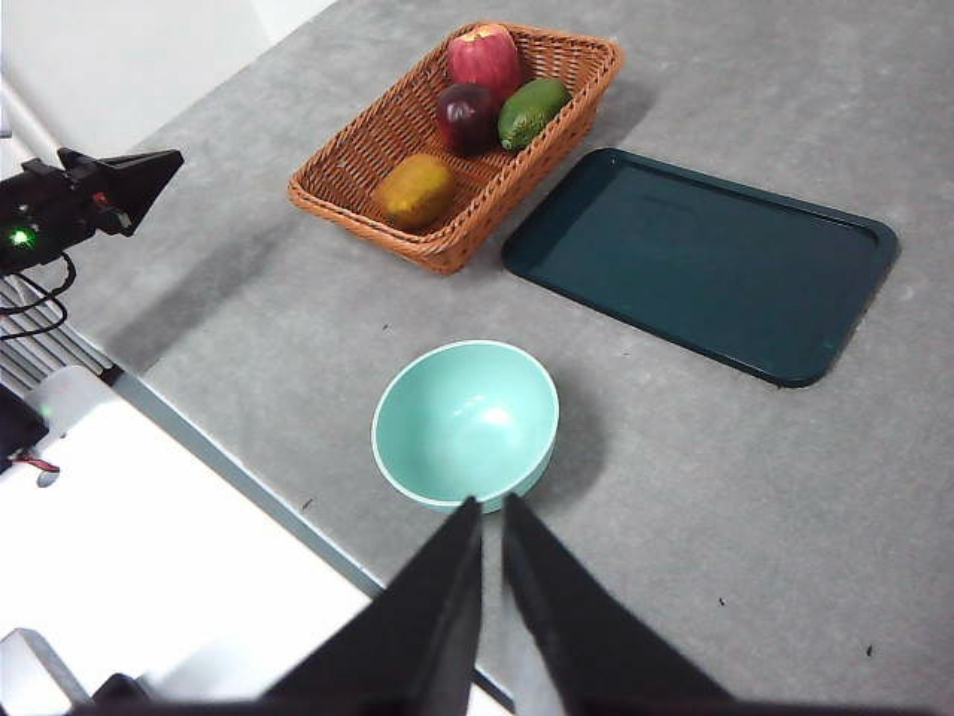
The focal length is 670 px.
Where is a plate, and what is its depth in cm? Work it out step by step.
Pixel: (702, 261)
Endpoints: (550, 192), (863, 317)
Size in the image = √((863 - 550)² + (317 - 192)²) = 337 px
Physical size ≈ 27.0 cm
Distance from the camera = focal length × physical size / size in the image = 670 × 27.0 / 337 = 53.7 cm
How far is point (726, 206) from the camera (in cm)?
54.6
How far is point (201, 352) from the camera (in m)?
0.58
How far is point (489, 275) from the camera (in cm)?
56.0
